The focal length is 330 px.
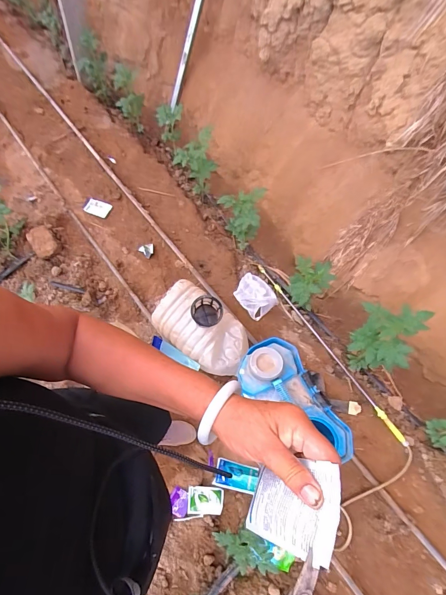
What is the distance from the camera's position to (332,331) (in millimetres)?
1524

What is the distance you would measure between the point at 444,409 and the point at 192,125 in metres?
1.752

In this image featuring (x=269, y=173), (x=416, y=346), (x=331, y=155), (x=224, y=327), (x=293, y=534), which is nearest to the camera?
(x=293, y=534)

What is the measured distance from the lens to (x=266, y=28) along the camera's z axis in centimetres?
152.0

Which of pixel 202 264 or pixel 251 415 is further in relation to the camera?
pixel 202 264

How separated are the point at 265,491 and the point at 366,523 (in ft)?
3.571

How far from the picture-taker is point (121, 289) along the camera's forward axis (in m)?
1.479

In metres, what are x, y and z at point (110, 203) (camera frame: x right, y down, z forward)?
(-0.597, -0.452, 1.735)

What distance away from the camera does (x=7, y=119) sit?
6.303 ft

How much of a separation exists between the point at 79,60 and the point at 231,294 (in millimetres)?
1541

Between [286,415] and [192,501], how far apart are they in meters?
1.000

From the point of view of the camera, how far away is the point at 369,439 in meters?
1.226

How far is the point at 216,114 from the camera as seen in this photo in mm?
1798

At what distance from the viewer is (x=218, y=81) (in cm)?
177.7

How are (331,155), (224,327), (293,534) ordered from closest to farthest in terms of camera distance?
(293,534)
(224,327)
(331,155)

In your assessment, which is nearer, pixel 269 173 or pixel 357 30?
pixel 357 30

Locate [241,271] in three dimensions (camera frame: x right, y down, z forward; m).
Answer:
(0.070, -0.096, 1.622)

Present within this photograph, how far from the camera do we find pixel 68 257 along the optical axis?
1.558 metres

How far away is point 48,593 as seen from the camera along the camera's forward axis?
0.834 feet

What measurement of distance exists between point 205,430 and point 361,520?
3.756 feet

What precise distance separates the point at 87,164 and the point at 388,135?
1400 mm

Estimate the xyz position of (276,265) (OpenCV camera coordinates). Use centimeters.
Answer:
(23.3, -12.2, 162.8)

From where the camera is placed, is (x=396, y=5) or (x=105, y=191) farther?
(x=105, y=191)
